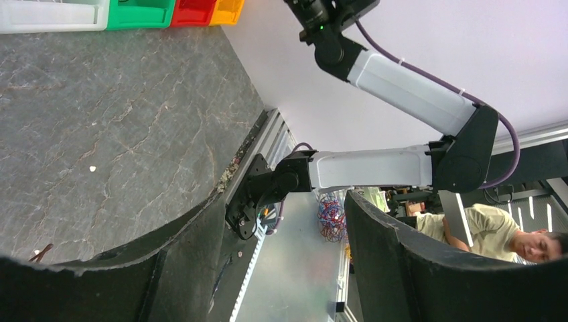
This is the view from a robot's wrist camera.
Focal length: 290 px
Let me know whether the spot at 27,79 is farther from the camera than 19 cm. yep
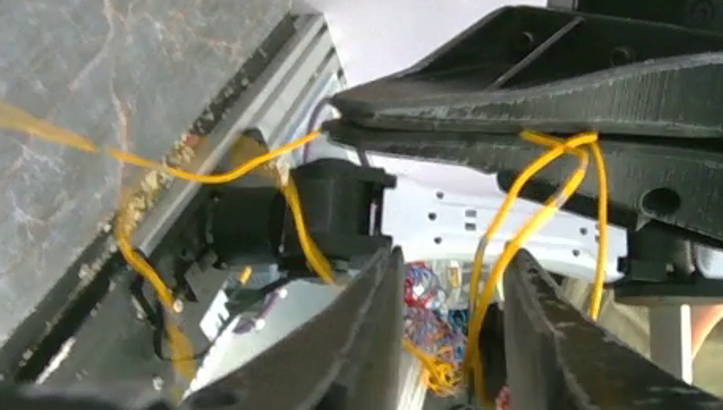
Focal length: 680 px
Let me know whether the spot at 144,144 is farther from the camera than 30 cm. yep
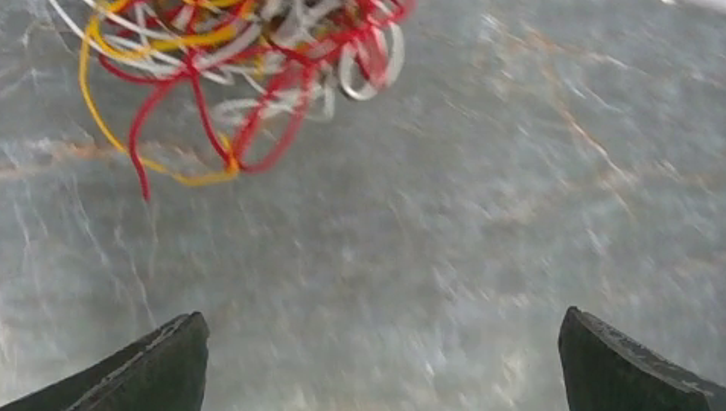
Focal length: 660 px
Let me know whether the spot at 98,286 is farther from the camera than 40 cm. nope
